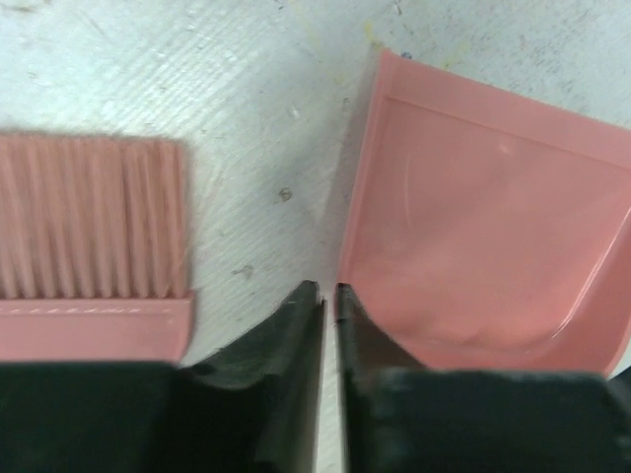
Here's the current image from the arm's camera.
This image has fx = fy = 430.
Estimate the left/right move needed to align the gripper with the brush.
left: 104 millimetres
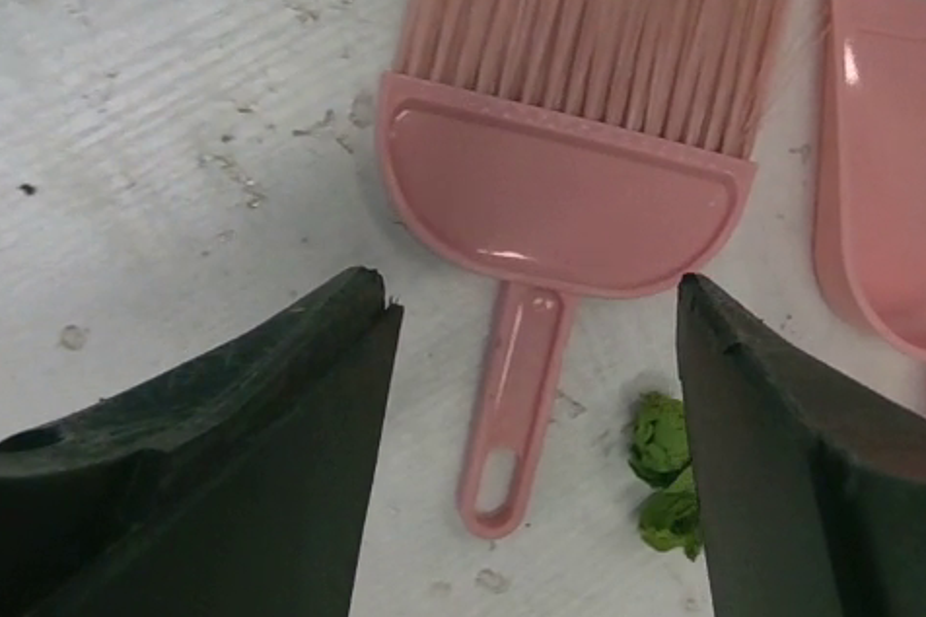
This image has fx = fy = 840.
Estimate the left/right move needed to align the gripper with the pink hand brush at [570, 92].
right: 8 millimetres
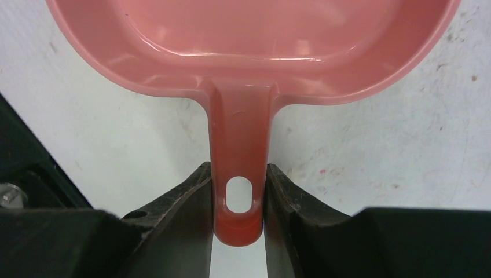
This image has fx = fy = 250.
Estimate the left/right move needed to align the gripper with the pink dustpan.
right: 7 millimetres
